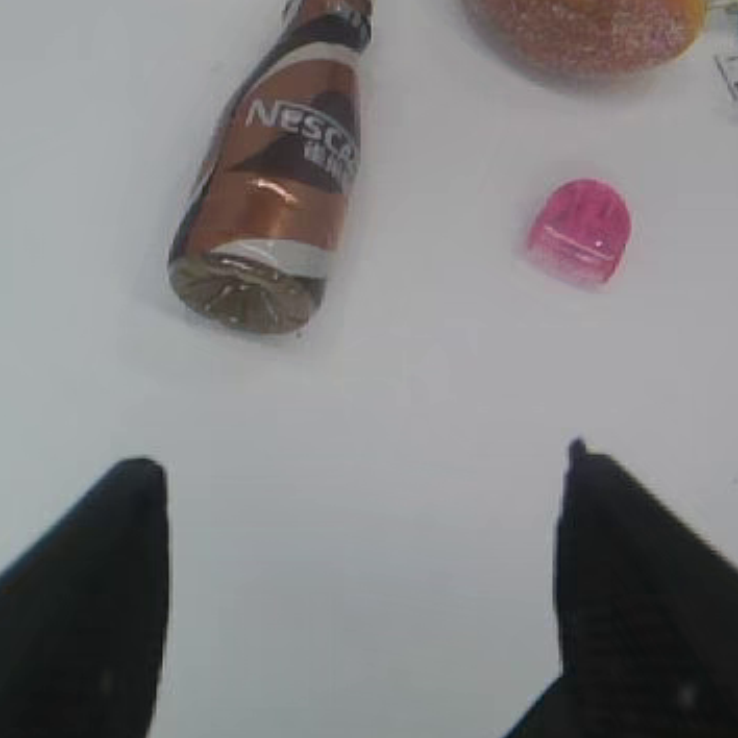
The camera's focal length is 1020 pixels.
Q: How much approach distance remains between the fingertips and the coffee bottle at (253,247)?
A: Looks like 22.5 cm.
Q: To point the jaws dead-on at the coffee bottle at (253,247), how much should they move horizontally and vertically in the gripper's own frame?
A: Move 3.6 cm left and 4.8 cm down.
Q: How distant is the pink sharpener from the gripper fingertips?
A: The gap is 31.5 cm.
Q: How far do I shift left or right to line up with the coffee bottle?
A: Looks like 3.6 cm left.
